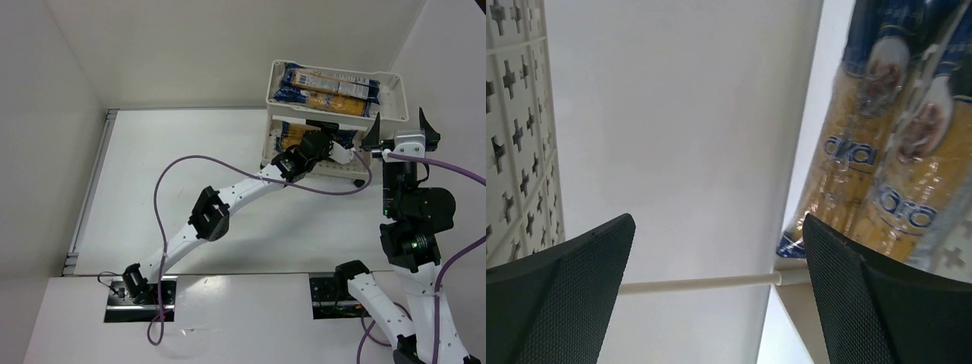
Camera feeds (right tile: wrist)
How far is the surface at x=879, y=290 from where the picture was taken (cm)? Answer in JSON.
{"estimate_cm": 7}
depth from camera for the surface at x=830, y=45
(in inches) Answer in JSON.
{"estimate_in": 15}
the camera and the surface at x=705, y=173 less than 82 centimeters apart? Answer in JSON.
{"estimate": true}
